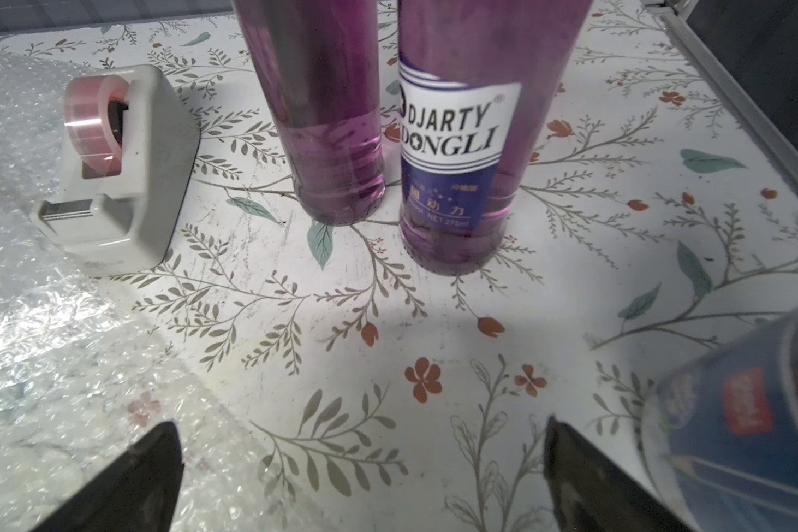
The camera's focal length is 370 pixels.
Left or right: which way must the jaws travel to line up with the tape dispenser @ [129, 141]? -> Should be left.
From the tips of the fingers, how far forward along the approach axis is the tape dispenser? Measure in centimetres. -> Around 14.0cm forward.
